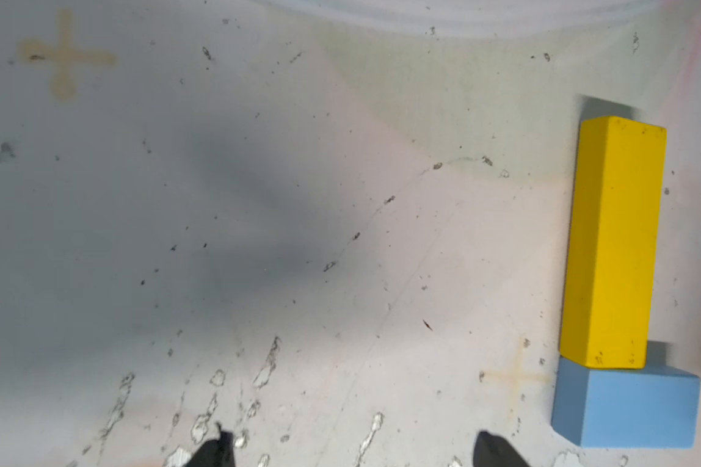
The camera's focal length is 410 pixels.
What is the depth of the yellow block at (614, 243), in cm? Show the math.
True size: about 3.3 cm
Edges: (569, 239), (656, 247)
Apparent size = sqrt((656 - 569)^2 + (247 - 239)^2) = 87 px
Distance = focal length * true size / apparent size = 410 * 3.3 / 87 = 15.6 cm
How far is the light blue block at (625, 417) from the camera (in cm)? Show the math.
True size: about 2.9 cm
Edges: (625, 369), (625, 447)
Apparent size = 447 - 369 = 78 px
Distance = focal length * true size / apparent size = 410 * 2.9 / 78 = 15.2 cm
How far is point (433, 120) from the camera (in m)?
0.150
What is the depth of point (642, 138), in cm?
15.9
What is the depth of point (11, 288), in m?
0.115
